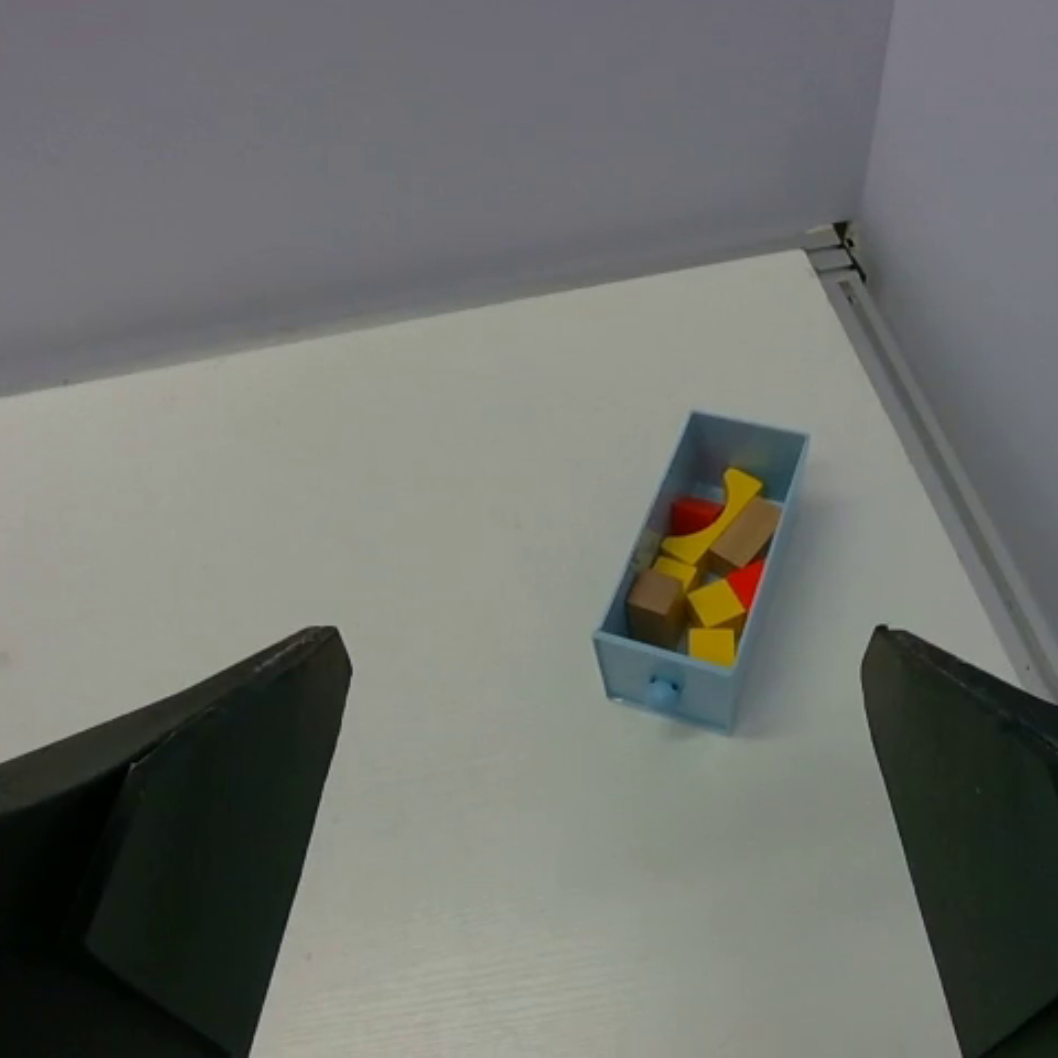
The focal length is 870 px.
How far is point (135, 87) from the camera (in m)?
0.574
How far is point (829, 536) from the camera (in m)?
0.548
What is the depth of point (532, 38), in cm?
59.3
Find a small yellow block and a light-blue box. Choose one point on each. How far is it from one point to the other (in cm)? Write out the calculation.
Small yellow block: at (686, 574), depth ≈ 50.6 cm
Light-blue box: at (646, 677), depth ≈ 45.6 cm
Difference across the image ≈ 5.8 cm
Depth difference = 50.6 − 45.6 = 5.0 cm
Straight-line distance = √(difference across the image² + depth difference²) = √(5.8² + 5.0²) = 7.7 cm
